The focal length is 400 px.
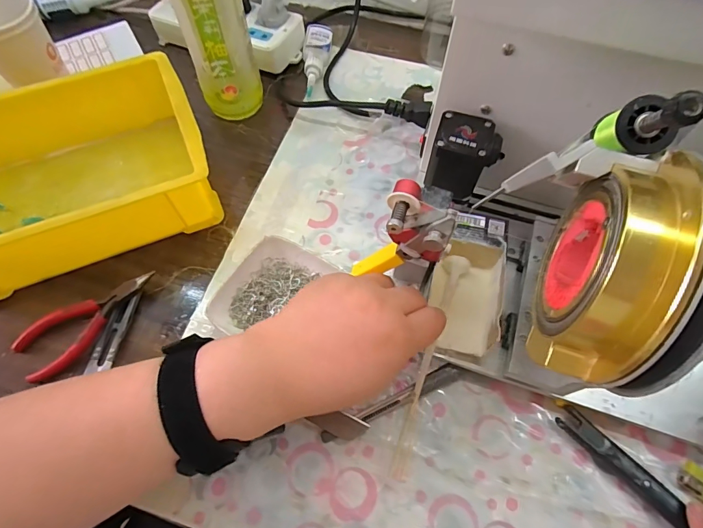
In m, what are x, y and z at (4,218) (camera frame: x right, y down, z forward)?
(-0.339, -0.044, 0.387)

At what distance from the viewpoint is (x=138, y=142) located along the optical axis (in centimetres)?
43.8

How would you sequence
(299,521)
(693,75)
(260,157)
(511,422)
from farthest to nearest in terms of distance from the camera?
1. (260,157)
2. (511,422)
3. (299,521)
4. (693,75)

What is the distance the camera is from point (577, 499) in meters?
0.281

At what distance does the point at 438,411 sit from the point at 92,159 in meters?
0.430

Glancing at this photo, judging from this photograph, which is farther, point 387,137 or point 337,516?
point 387,137

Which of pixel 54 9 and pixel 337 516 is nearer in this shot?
pixel 337 516

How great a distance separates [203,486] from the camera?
28.8cm

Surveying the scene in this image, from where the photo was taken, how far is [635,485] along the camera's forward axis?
0.917 feet

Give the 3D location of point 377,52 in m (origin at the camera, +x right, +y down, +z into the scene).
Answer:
(0.033, -0.273, 0.514)

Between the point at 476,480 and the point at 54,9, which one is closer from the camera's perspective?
the point at 476,480

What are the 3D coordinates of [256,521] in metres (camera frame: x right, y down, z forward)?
(-0.066, 0.179, 0.276)

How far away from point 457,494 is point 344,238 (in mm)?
229

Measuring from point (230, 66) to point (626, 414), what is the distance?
0.460 m

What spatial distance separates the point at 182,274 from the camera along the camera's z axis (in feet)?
1.208

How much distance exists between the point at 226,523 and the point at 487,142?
332 mm

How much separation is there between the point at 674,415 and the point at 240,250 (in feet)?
1.228

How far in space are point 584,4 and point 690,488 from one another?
33.7cm

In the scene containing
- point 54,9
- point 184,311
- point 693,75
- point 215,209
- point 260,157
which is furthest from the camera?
point 54,9

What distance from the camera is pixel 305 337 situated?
229 millimetres

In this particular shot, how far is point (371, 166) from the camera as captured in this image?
1.399 ft

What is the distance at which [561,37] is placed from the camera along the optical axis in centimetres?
26.3

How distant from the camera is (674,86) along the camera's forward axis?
23.5 cm
